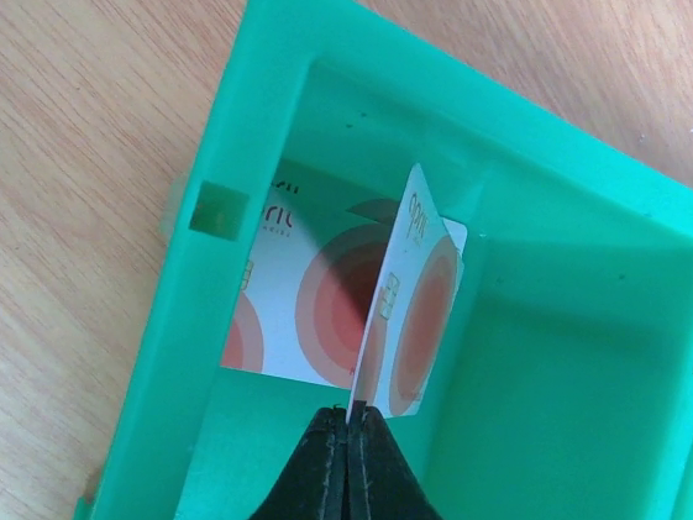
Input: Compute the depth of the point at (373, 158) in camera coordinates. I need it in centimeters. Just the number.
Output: 11.7
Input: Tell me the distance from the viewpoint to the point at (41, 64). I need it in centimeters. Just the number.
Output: 12.2
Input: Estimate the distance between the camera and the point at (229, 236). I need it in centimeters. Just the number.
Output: 6.7
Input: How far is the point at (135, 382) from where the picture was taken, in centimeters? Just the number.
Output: 6.5
